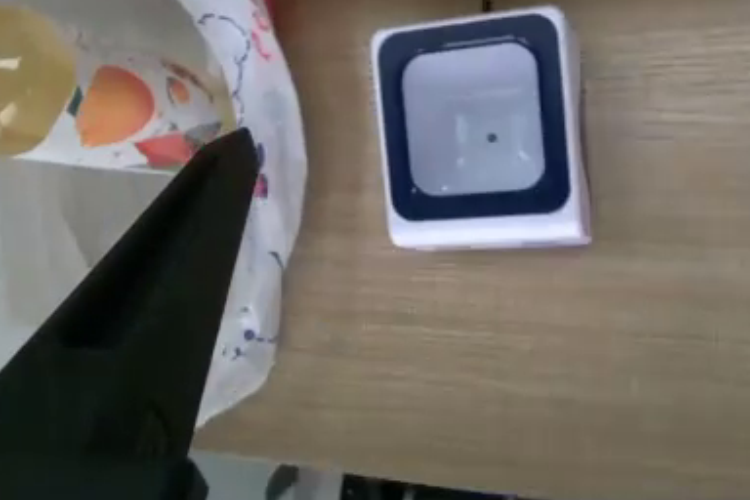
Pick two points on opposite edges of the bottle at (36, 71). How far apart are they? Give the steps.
Real size ~ 6.3 cm
Edge pixels: (27, 157), (43, 16)
Size in the image = sqrt((43 - 27)**2 + (157 - 16)**2) = 142 px
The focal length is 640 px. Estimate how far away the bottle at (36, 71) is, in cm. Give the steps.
Distance = focal length * real size / size in the image = 640 * 6.3 / 142 = 28.4 cm
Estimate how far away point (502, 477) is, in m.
0.340
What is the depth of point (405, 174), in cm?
30.6
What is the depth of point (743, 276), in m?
0.318
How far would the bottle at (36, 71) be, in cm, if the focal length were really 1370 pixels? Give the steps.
Distance = focal length * real size / size in the image = 1370 * 6.3 / 142 = 60.8 cm
